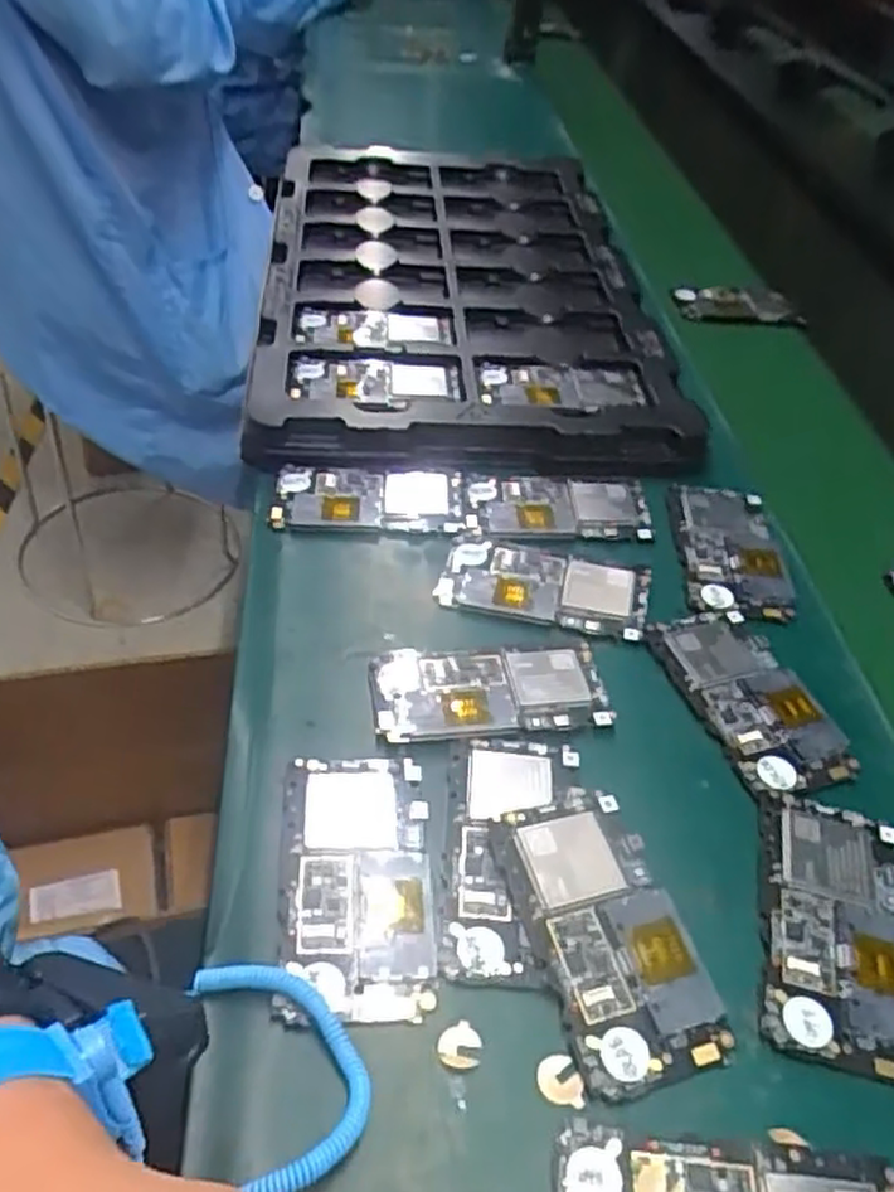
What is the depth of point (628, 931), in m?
0.39
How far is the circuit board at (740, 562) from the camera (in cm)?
60.4
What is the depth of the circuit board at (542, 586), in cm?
56.3
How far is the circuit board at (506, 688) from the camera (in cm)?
49.5
